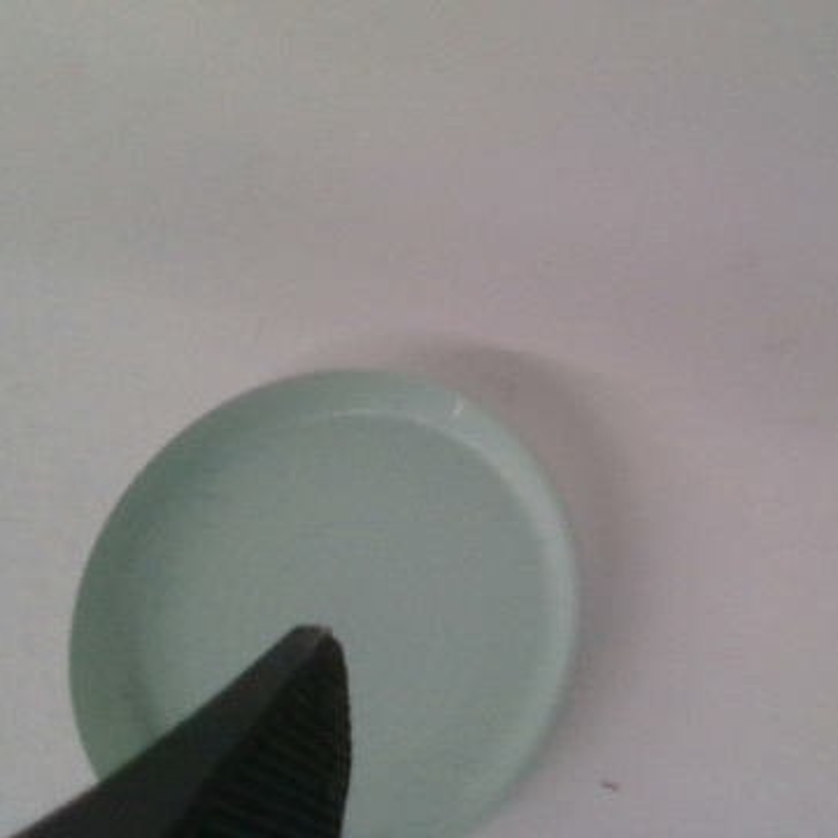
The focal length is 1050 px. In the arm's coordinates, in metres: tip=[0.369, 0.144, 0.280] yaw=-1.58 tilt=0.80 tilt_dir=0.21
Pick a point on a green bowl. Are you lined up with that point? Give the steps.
Green bowl: pixel (327, 608)
Spot straight below the gripper: (749, 829)
Error right in the picture ~ -0.156 m
Error up in the picture ~ 0.080 m
Picture right, in the arm's axes = (cos(yaw), sin(yaw)) = (cos(-1.58), sin(-1.58)) = (-0.009, -1.000)
Picture up, in the arm's axes = (-sin(yaw), cos(yaw)) = (1.000, -0.009)
Move = error right * picture right + error up * picture up = -0.156 * (-0.009, -1.000) + 0.080 * (1.000, -0.009) = (0.081, 0.155) m
Goal = tip + move = (0.369, 0.144) + (0.081, 0.155) = (0.450, 0.299) m
Distance to move = sqrt(0.081**2 + 0.155**2) = 0.175 m
Lined up (within 0.02 m)? 0.175 >= 0.02, so no
